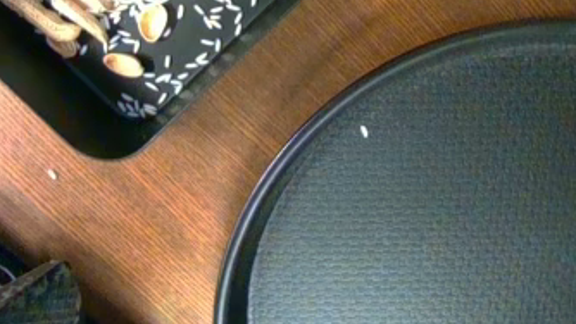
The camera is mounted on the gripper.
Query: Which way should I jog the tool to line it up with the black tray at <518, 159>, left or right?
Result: Right
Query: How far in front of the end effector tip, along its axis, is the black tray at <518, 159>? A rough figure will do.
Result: 19cm
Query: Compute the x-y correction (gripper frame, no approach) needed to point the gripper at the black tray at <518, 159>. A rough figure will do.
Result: Right by 9cm, down by 10cm
